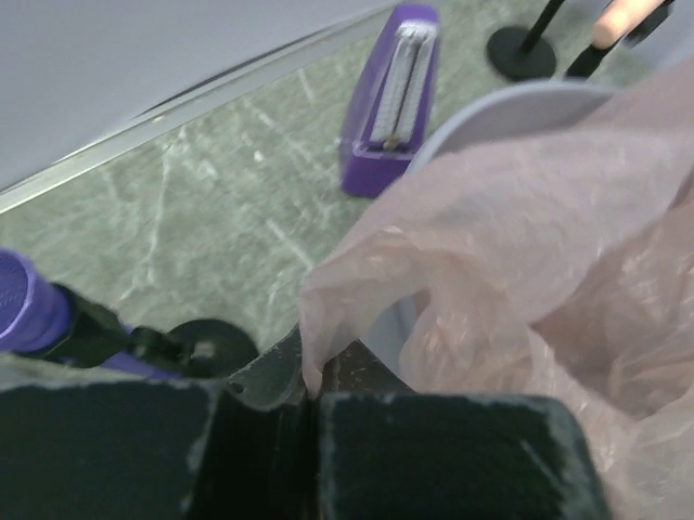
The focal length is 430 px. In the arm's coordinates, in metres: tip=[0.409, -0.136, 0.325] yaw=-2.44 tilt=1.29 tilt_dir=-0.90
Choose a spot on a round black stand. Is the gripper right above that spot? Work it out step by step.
Round black stand: at (225, 349)
Spot straight below the gripper: (306, 400)
Gap right in the image ≈ -0.083 m
Gap up in the image ≈ 0.044 m
Image right, in the arm's axes = (cos(yaw), sin(yaw)) = (cos(-2.44), sin(-2.44)) = (-0.764, -0.645)
Image up, in the arm's axes = (-sin(yaw), cos(yaw)) = (0.645, -0.764)
Move = gap right × image right + gap up × image up = -0.083 × (-0.764, -0.645) + 0.044 × (0.645, -0.764) = (0.092, 0.020) m
Target = tip + move = (0.409, -0.136) + (0.092, 0.020) = (0.501, -0.116) m
Distance to move = √(0.092² + 0.020²) = 0.094 m
Lined up (within 0.02 m)? 0.094 ≥ 0.02, so no
